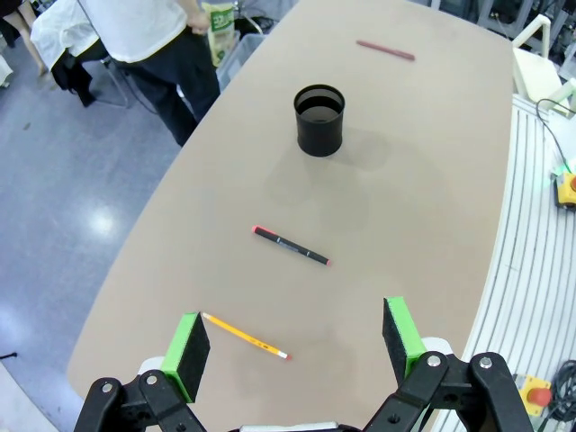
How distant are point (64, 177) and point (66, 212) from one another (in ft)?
0.920

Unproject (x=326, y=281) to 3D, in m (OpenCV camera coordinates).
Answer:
(0.055, 0.090, 0.498)

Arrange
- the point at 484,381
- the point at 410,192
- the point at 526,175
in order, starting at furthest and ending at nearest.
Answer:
the point at 526,175 → the point at 410,192 → the point at 484,381

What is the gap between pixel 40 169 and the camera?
1.862 metres

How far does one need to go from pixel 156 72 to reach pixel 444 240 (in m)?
1.068

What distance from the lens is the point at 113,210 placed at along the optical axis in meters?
1.660

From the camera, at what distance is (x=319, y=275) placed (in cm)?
50.2

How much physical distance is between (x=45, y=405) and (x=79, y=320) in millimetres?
625

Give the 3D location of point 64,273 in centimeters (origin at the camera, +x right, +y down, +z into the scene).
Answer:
(-130.8, 28.8, 156.1)

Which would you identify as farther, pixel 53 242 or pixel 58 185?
pixel 58 185

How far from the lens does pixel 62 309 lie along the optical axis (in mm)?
1489

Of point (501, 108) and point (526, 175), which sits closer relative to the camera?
point (501, 108)

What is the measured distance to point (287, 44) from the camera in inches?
27.35

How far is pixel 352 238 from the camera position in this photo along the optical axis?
0.519 metres

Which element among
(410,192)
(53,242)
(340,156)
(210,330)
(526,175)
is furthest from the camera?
(53,242)

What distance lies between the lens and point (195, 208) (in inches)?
22.24

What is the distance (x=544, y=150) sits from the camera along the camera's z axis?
0.683 metres

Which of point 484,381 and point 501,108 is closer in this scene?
point 484,381

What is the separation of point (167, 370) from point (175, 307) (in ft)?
1.400

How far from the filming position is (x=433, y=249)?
0.498m

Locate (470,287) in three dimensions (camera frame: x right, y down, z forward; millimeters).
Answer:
(290, 104, 468)

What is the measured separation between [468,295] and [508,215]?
306mm

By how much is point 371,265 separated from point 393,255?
41mm
